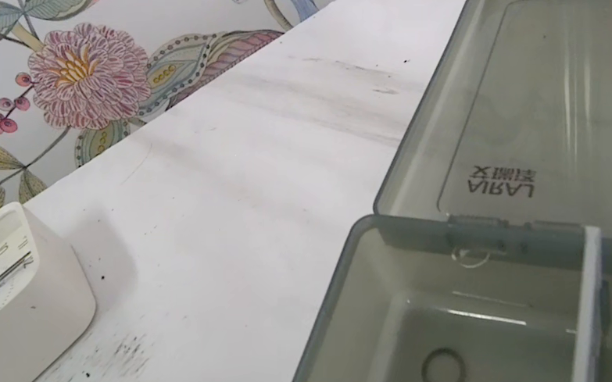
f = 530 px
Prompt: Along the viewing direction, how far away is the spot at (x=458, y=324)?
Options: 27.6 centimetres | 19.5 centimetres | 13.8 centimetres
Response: 19.5 centimetres

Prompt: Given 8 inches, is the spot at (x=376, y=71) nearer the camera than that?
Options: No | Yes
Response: No

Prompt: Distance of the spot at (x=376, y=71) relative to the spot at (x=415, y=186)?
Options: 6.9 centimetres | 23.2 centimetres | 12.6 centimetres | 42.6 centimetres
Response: 12.6 centimetres

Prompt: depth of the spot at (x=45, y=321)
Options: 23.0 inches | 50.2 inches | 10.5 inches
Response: 10.5 inches

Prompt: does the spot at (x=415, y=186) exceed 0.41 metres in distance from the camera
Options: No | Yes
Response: No

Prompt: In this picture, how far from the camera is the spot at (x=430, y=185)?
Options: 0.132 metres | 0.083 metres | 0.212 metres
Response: 0.212 metres

